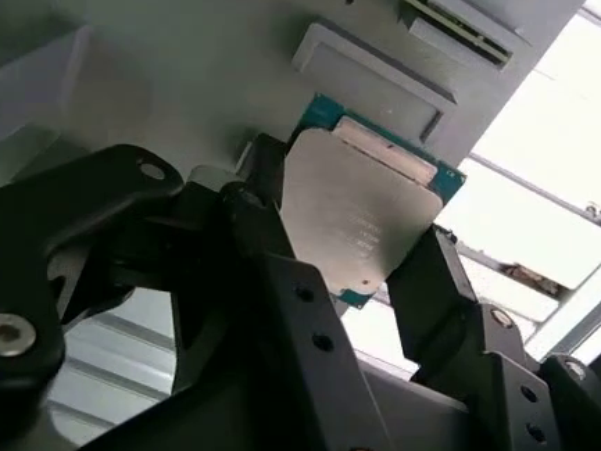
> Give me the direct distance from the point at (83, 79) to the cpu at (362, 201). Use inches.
4.8 inches
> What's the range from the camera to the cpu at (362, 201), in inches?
5.7 inches
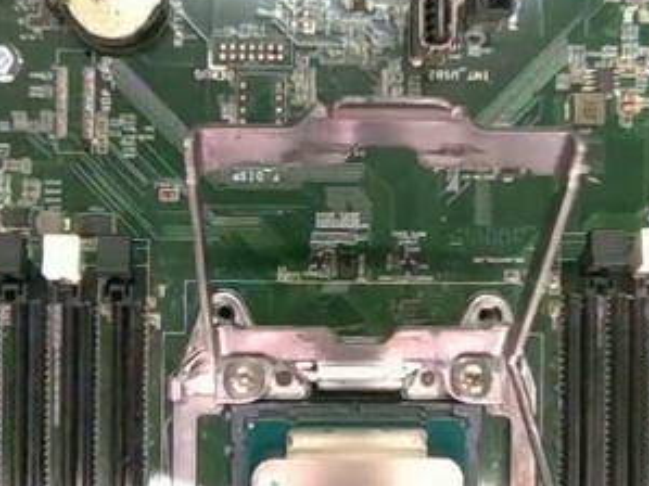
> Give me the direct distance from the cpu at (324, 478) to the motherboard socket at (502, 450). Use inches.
1.5 inches
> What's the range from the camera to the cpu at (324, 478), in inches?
7.0 inches
